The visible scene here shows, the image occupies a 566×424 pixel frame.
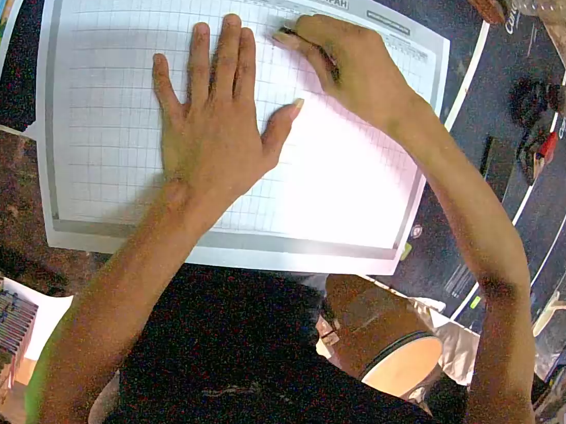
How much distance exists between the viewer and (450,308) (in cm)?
51.5

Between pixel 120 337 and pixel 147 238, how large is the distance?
0.088m

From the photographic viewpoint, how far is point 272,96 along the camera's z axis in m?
0.292

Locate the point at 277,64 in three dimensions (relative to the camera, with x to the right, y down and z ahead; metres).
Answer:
(0.002, -0.141, 0.281)

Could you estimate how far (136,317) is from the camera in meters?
0.231

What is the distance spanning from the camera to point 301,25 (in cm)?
23.4

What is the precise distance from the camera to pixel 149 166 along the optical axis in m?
0.278

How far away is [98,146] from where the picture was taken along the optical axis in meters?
0.257

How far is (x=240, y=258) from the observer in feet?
1.159

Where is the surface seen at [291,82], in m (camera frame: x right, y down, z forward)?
(0.014, -0.126, 0.292)

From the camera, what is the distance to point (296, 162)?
32.5 centimetres

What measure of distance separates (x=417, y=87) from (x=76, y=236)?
1.390 ft

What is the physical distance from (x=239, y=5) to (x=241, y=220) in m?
0.220

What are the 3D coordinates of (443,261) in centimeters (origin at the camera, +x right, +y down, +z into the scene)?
(26.0, 6.8, 45.1)

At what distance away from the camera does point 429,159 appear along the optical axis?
0.894ft
